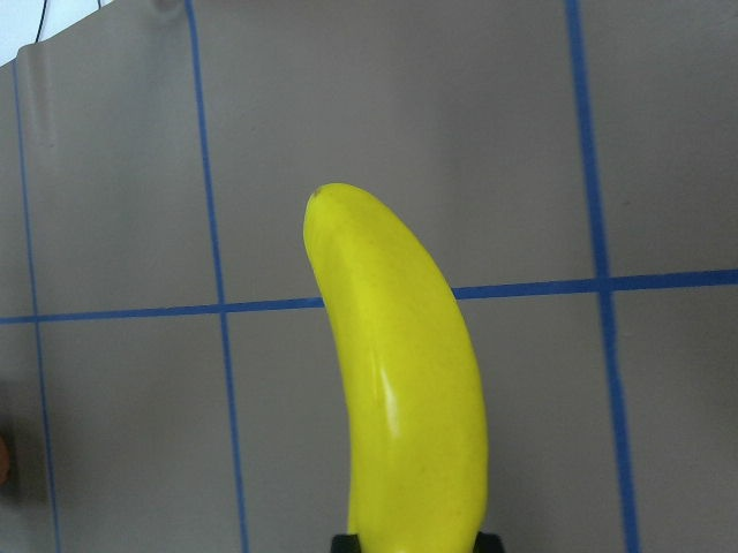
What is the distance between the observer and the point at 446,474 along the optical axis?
0.136m

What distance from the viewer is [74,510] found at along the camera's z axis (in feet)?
2.544

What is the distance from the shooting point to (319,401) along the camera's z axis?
52.9 cm

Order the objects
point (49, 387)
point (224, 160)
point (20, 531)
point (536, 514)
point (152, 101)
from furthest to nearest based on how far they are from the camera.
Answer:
point (20, 531) → point (49, 387) → point (152, 101) → point (224, 160) → point (536, 514)

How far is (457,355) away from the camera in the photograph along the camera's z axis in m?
0.149

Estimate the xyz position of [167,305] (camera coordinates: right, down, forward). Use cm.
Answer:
(-24.4, 3.8, 64.4)

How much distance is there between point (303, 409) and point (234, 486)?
14.3 cm

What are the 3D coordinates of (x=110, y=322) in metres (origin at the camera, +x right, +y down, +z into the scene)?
(-0.345, 0.063, 0.707)

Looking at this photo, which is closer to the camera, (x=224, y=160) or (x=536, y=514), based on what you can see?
(x=536, y=514)

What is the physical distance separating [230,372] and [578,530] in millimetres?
377

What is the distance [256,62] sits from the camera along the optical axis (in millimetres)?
553

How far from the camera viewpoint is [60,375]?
77.7 centimetres

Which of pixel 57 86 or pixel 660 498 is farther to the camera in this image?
pixel 57 86

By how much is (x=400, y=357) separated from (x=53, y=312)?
0.790 m

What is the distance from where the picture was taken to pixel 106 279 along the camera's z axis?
70.6 cm

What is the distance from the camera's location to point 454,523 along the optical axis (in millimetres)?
135

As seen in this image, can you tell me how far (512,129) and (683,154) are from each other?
0.396ft

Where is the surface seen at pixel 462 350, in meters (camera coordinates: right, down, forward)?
(0.027, 0.022, 0.152)

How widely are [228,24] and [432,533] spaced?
575 millimetres

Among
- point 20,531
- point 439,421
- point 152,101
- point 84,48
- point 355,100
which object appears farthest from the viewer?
point 20,531

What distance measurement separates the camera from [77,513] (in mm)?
770

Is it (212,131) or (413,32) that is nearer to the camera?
(413,32)

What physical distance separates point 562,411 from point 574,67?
0.259 metres
